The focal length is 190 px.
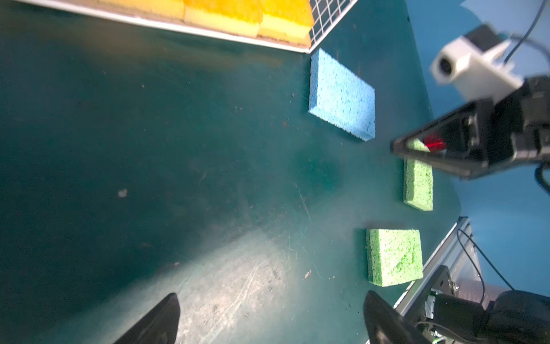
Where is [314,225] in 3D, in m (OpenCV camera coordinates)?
(0.051, 0.038, 0.229)

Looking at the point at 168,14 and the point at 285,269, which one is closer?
the point at 168,14

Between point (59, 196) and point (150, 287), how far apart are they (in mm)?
81

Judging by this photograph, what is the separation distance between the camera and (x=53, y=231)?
12.0 cm

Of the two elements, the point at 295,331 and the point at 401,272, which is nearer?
the point at 295,331

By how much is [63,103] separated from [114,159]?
43mm

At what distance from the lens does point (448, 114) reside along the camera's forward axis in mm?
197

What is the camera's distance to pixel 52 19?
13.0 cm

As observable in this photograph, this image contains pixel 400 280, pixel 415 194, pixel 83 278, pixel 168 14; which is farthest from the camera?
pixel 415 194

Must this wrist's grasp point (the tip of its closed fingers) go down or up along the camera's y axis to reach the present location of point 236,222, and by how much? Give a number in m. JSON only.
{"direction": "up", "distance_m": 0.024}

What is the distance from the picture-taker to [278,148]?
0.214 meters

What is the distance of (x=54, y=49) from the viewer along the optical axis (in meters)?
0.129

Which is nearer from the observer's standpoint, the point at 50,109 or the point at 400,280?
the point at 50,109

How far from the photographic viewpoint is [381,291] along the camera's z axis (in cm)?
28.6

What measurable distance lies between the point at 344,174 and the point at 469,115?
13.0 cm

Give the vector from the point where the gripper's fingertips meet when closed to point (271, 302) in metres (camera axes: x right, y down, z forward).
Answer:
(0.001, 0.051, 0.097)

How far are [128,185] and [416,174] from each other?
41.6 centimetres

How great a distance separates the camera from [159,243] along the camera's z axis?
148mm

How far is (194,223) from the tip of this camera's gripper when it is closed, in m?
0.096

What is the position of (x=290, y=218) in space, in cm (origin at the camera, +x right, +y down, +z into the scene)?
(2.2, 2.8, 21.2)

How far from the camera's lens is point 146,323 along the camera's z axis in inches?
2.93

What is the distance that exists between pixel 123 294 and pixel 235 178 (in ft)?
0.378

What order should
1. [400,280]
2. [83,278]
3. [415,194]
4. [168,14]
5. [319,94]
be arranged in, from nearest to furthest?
[83,278] → [168,14] → [319,94] → [400,280] → [415,194]

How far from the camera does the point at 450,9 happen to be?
435mm

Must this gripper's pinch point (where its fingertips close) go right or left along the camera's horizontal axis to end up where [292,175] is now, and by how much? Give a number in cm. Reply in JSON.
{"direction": "right", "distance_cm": 2.6}

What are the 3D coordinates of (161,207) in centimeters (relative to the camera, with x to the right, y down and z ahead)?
(-8.6, 1.1, 15.1)

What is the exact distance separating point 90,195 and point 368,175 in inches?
12.62
